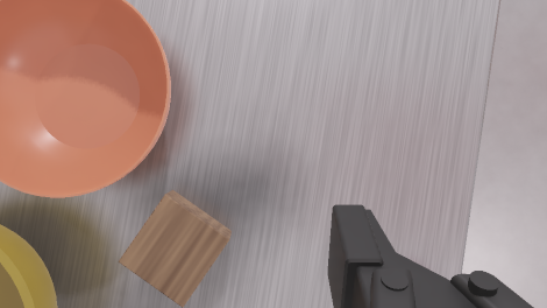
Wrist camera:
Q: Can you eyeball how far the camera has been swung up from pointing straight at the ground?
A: 3 degrees
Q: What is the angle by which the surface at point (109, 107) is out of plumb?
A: 90 degrees
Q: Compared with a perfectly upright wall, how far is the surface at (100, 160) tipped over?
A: 50 degrees
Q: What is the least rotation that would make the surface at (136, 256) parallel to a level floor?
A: 0 degrees
